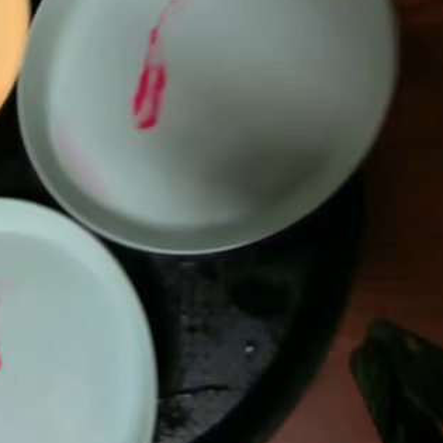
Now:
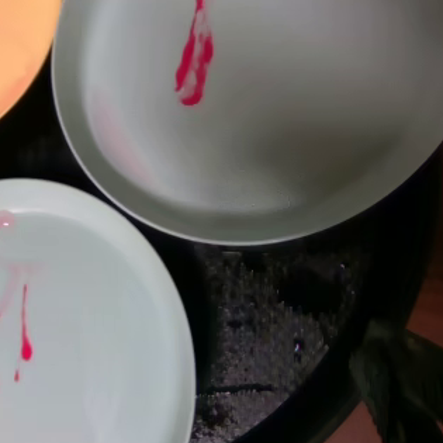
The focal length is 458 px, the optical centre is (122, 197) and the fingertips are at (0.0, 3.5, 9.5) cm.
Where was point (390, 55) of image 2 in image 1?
[320, 80]
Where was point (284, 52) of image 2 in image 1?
[230, 80]
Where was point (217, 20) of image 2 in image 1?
[170, 52]
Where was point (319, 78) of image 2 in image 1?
[261, 102]
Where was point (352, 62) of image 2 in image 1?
[288, 87]
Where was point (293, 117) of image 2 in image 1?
[239, 137]
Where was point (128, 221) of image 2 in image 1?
[92, 236]
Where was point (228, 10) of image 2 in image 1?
[180, 43]
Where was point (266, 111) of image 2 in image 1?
[215, 133]
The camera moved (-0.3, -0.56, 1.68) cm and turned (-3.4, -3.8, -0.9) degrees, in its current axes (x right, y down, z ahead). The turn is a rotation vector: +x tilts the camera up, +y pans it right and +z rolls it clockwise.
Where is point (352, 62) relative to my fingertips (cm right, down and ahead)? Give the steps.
Same point in image 1: (288, 87)
Lens distortion: small
Without the rotation = (288, 87) rotated by (3.4, 3.8, 0.9) degrees = (328, 57)
Shift in x = 328 − 352 = -24 px
Pixels from centre = 328 − 122 = 206 px
Depth = (focal length × move right − pixels from centre × move ahead) ÷ shift = (458 × (-0.3) − 206 × 1.68) ÷ (-24) = (-137.4 − 346.08) ÷ (-24) = -483.48 ÷ (-24) = 20.1 cm
Right of the camera = (x − centre x) × depth ÷ focal length = (352 − 122) × 20.1 ÷ 458 = 10.1 cm
Down from the camera = (y − centre y) × depth ÷ focal length = (62 − 197) × 20.1 ÷ 458 = -5.9 cm
Offset = (right, down, depth) − fingertips = (10.1, -5.9, 20.1) − (0.0, 3.5, 9.5) = (10.1, -9.4, 10.6) cm
Between the fingers? no
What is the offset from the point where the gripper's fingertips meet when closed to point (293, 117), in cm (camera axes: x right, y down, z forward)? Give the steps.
Same point in image 1: (239, 137)
Lens distortion: small
Without the rotation = (239, 137) rotated by (3.4, 3.8, 0.9) degrees = (274, 110)
Shift in x = 274 − 293 = -19 px
Pixels from centre = 274 − 122 = 152 px
Depth = (focal length × move right − pixels from centre × move ahead) ÷ shift = (458 × (-0.3) − 152 × 1.68) ÷ (-19) = (-137.4 − 255.36) ÷ (-19) = -392.76 ÷ (-19) = 20.7 cm
Right of the camera = (x − centre x) × depth ÷ focal length = (293 − 122) × 20.7 ÷ 458 = 7.7 cm
Down from the camera = (y − centre y) × depth ÷ focal length = (117 − 197) × 20.7 ÷ 458 = -3.6 cm
Offset = (right, down, depth) − fingertips = (7.7, -3.6, 20.7) − (0.0, 3.5, 9.5) = (7.7, -7.1, 11.2) cm
Between the fingers? no
